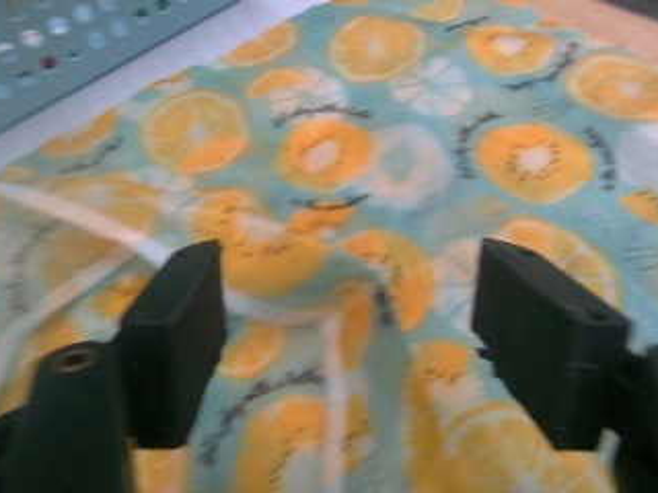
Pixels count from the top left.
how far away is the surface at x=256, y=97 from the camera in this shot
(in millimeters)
It's 234 mm away.
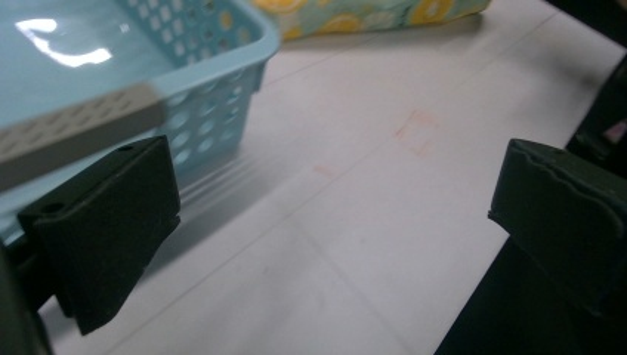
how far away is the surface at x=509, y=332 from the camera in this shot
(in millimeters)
It's 189 mm away.
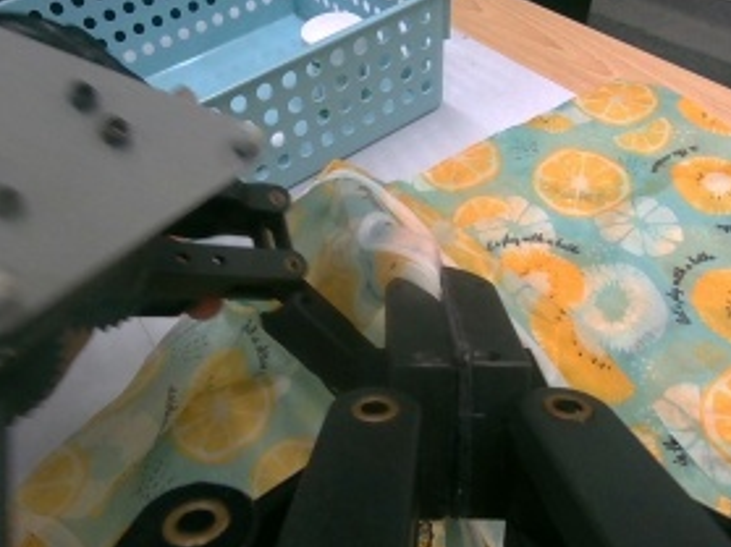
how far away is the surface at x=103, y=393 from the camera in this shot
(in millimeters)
It's 272 mm away.
